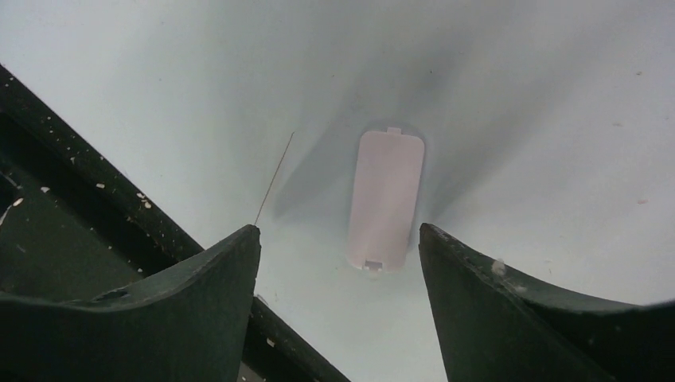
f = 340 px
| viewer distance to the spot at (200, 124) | 6.0 inches |
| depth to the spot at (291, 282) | 6.6 inches |
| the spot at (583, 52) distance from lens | 5.2 inches |
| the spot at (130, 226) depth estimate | 6.7 inches |
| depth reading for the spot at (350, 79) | 5.6 inches |
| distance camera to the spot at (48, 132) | 6.4 inches |
